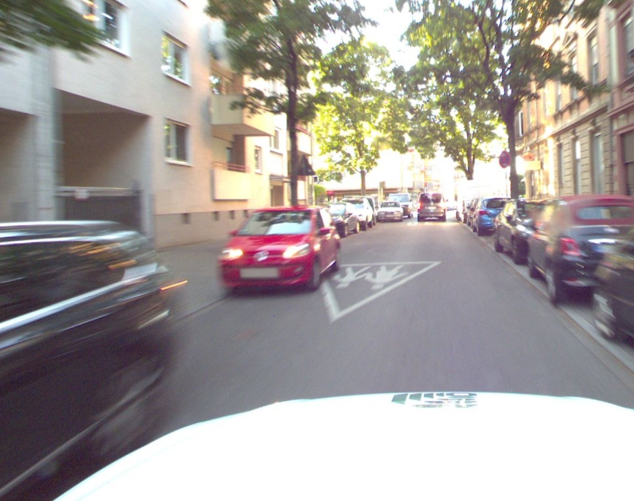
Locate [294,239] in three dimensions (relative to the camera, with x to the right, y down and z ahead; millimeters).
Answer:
(-320, -207, 9256)

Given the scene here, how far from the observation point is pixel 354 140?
32.9 meters

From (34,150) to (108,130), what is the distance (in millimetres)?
4848

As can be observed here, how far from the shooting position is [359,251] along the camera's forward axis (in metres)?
15.7

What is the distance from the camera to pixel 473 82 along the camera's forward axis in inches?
661

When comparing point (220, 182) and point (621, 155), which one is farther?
point (220, 182)

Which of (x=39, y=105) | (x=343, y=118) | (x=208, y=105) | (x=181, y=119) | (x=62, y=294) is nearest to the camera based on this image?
(x=62, y=294)

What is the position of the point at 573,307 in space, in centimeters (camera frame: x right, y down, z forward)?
(343, 78, 657)

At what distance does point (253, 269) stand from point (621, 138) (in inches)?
551

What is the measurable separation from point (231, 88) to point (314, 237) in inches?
653

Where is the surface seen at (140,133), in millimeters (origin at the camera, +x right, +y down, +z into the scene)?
(-5093, -3512, 16804)

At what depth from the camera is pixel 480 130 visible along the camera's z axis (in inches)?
1287

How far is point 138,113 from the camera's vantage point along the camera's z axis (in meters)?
16.2

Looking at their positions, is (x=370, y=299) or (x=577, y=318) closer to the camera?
(x=577, y=318)

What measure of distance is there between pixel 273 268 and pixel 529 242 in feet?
14.7

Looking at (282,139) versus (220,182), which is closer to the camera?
(220,182)

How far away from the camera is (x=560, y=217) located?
6838 millimetres

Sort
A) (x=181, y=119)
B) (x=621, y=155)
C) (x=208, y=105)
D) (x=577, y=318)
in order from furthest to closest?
(x=208, y=105), (x=181, y=119), (x=621, y=155), (x=577, y=318)

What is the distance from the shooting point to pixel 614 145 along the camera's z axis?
53.8 feet

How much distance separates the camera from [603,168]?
17.7m

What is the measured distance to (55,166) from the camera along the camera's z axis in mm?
12732

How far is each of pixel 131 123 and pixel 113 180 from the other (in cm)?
174

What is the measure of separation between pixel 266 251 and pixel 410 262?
4.44m
